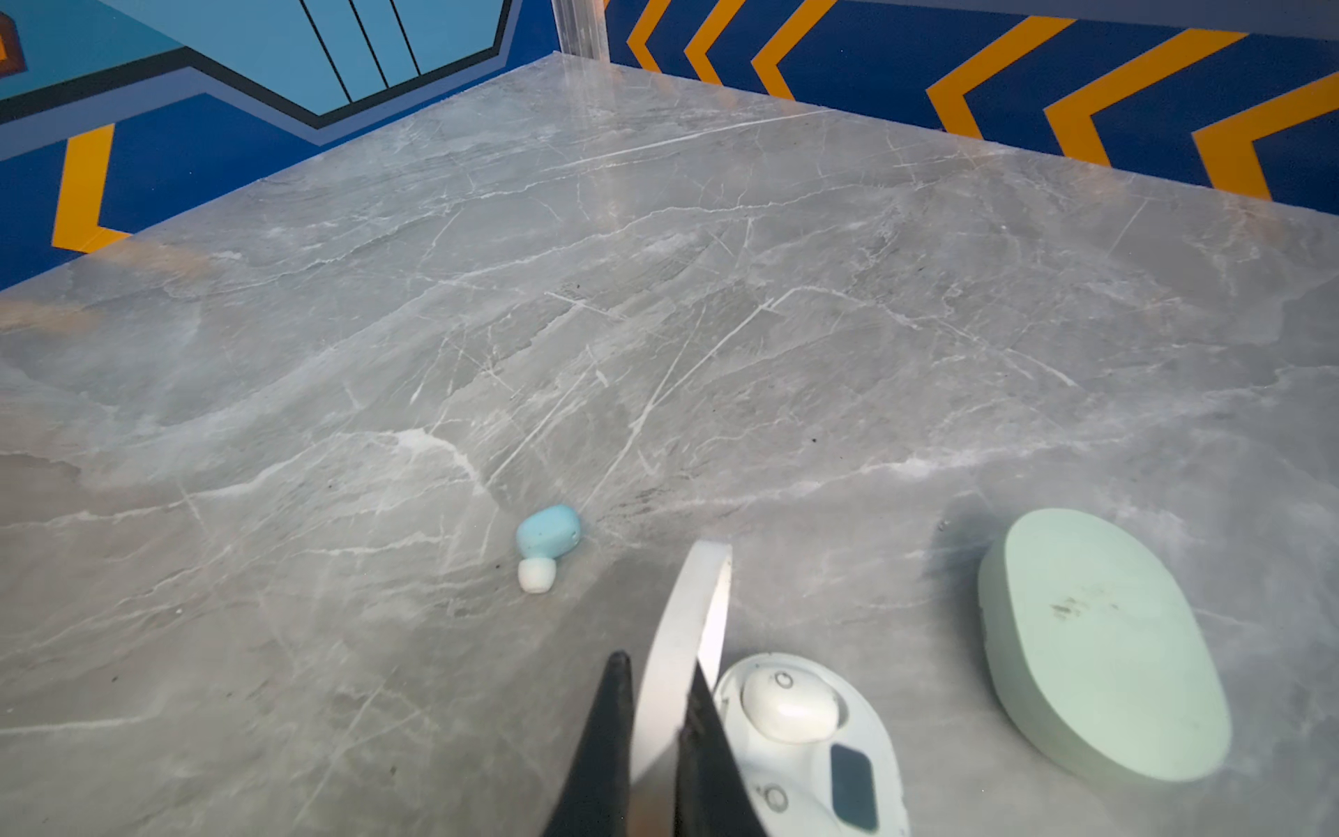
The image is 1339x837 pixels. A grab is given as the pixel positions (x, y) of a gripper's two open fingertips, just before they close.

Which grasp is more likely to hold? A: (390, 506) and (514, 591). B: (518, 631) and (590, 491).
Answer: B

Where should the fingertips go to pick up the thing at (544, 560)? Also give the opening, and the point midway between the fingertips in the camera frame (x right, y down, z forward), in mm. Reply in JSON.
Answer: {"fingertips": [[504, 525], [595, 578]], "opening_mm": 39, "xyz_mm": [-36, 45, 160]}

